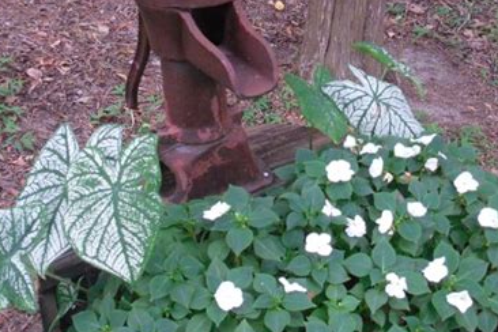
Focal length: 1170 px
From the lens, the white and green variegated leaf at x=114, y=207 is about 4.6 ft away.
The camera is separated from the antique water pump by 4.9 ft.
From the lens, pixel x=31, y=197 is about 5.0 ft away.
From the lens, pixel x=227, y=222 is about 5.1 ft away.
